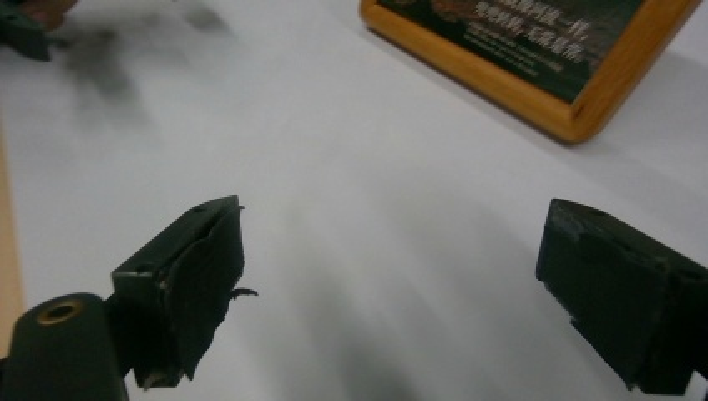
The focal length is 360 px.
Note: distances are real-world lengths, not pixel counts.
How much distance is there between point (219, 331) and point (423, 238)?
0.304 ft

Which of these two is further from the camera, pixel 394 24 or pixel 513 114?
pixel 394 24

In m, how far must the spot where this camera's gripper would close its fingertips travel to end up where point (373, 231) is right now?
0.052

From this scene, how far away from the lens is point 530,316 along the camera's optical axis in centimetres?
13.6

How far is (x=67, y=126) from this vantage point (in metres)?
0.231

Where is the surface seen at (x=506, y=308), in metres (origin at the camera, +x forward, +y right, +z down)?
(0.138, 0.059, 0.041)

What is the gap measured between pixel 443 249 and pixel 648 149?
117mm

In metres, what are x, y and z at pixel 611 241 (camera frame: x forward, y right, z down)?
(0.072, 0.052, 0.008)

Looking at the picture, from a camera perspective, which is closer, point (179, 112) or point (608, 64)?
point (608, 64)

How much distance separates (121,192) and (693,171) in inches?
11.08

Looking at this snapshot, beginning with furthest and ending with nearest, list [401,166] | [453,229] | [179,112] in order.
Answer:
[179,112]
[401,166]
[453,229]

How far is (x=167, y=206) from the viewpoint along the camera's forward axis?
0.184m

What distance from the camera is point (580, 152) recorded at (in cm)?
17.8

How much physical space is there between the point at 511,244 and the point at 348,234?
0.230ft

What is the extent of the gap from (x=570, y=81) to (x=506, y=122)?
36mm

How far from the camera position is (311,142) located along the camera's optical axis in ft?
0.656

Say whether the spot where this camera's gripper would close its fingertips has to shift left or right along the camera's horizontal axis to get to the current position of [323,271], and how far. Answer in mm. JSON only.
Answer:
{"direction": "left", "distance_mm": 22}

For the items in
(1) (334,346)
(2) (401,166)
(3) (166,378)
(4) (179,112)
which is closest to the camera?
(3) (166,378)

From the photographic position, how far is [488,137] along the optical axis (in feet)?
0.623

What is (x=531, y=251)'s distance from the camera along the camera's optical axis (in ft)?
0.494

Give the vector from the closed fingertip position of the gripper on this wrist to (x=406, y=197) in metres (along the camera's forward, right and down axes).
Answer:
(0.060, 0.016, -0.008)

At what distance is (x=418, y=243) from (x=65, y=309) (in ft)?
0.406

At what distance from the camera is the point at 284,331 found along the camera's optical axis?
14.2 cm

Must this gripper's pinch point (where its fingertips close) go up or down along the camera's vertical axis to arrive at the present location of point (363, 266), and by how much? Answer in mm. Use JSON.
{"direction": "down", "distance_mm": 22}

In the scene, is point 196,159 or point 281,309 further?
point 196,159

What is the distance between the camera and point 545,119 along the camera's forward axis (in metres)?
0.176

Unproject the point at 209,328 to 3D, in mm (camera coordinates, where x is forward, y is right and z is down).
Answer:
(75, -30, 27)
